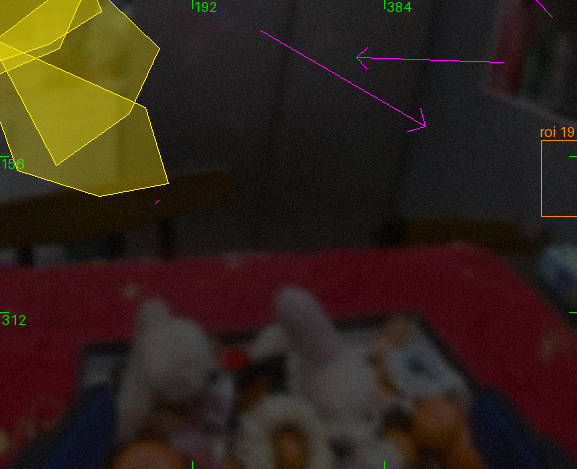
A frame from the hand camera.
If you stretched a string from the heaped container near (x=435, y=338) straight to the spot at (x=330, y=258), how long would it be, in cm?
19.8
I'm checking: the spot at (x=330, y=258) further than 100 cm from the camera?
no
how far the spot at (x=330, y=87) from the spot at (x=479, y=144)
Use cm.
47.2
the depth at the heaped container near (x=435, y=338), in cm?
36.8
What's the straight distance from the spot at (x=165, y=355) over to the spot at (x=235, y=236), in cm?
109.7
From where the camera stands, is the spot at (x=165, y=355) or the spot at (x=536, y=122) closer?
spot at (x=165, y=355)
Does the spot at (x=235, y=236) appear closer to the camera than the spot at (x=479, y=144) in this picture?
no
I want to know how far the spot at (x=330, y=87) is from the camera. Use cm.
119.4
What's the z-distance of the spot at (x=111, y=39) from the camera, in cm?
137.8
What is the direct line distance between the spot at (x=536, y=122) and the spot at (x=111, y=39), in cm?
146.7
